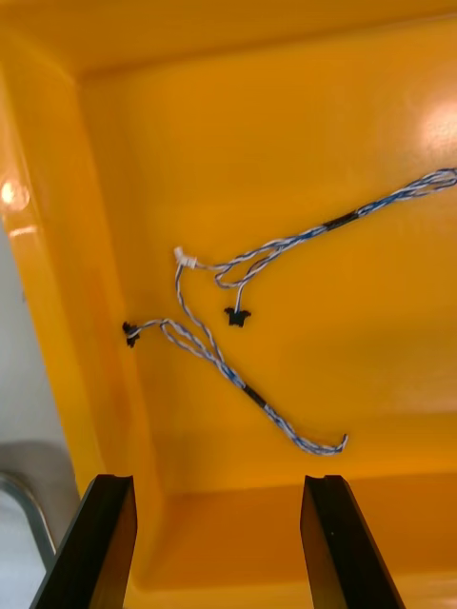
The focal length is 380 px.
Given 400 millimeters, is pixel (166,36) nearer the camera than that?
Yes
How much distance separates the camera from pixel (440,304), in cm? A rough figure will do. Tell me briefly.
In camera coordinates, pixel (440,304) has a depth of 22 centimeters.
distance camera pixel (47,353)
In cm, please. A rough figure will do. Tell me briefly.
The z-distance from the camera to pixel (47,353) is 16 centimeters.
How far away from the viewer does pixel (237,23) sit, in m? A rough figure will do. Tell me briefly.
Along the camera's viewing axis, pixel (237,23) is 0.17 meters out.
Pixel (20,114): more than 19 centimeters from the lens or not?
No
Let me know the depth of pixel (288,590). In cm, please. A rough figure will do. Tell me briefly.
Measured from the camera, pixel (288,590) is 20 centimeters away.
